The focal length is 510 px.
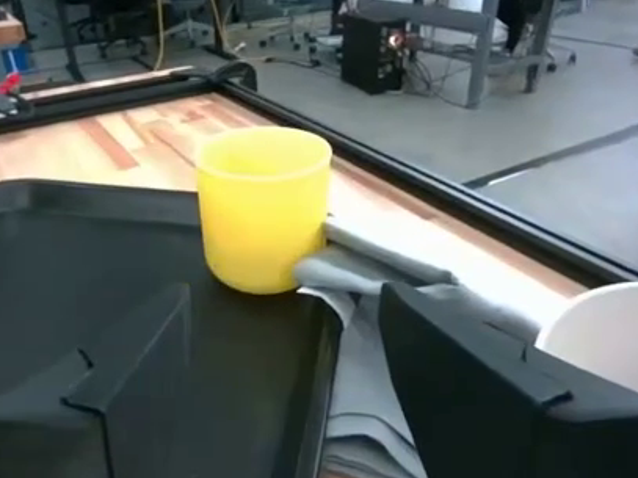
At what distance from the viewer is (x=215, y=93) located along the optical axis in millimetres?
746

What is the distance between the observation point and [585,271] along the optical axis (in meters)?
0.367

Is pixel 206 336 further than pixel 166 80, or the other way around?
pixel 166 80

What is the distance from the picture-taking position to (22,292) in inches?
13.06

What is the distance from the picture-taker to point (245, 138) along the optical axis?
1.148ft

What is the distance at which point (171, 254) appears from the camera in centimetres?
37.8

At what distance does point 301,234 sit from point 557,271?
18.7 centimetres

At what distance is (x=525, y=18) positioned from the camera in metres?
3.512

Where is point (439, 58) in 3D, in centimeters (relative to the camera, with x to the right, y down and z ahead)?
(88.8, -135.5, 392.7)

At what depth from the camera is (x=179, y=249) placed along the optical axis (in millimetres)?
383

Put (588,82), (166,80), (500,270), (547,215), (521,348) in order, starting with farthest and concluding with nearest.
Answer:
1. (588,82)
2. (547,215)
3. (166,80)
4. (500,270)
5. (521,348)

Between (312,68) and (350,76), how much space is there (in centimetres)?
57.9

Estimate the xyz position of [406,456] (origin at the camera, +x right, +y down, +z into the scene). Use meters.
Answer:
(0.038, 0.097, 0.236)

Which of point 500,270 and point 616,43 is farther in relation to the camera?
point 616,43

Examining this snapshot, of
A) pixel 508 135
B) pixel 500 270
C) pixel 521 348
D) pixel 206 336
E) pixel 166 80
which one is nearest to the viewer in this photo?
pixel 521 348

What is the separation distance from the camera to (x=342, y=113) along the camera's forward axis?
3.141 m

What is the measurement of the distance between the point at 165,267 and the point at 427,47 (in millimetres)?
3429

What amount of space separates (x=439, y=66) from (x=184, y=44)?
222.5cm

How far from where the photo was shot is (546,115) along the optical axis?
3.151m

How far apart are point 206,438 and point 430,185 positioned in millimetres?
297

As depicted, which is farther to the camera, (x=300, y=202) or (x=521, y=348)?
(x=300, y=202)

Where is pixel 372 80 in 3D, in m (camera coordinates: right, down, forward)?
(0.345, -1.065, 3.468)

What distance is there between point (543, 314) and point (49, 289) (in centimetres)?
32.6
